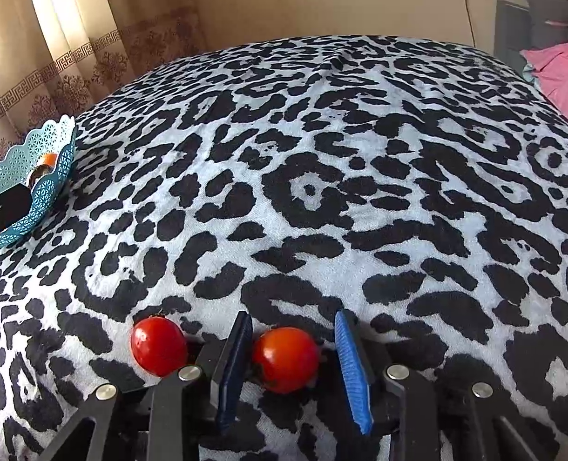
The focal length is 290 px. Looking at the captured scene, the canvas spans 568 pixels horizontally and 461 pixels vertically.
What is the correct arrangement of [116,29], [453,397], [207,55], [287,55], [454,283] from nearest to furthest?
[453,397] < [454,283] < [287,55] < [207,55] < [116,29]

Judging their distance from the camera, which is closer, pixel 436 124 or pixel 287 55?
pixel 436 124

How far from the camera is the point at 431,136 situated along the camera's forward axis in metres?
0.19

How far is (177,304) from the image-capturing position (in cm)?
14.2

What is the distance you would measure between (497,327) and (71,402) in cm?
22.0

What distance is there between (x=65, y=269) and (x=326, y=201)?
20.4cm

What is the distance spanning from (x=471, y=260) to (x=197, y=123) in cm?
26.6

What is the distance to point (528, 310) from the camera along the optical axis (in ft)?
0.33

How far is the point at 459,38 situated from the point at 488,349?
1.68 metres

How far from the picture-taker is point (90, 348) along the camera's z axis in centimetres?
12.7

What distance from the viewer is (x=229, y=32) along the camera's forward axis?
4.452ft

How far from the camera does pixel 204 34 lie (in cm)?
135.5

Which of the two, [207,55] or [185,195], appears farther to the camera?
[207,55]

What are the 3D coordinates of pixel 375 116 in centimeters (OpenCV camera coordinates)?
(7.7, -9.8, 22.1)

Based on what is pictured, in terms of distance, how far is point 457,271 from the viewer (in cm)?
12.3

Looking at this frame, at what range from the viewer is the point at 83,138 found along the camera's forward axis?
0.33 metres

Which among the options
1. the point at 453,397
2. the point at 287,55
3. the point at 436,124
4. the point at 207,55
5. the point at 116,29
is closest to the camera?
the point at 453,397

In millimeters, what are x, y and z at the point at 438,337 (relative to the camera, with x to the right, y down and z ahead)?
(67, 46, 105)

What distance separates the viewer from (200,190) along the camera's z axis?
201 millimetres

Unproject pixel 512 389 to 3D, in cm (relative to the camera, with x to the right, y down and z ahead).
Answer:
(9.8, 6.7, 7.9)

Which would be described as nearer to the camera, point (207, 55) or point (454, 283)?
point (454, 283)

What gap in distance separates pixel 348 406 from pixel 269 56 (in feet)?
1.47

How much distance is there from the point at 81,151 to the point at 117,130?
0.202 ft
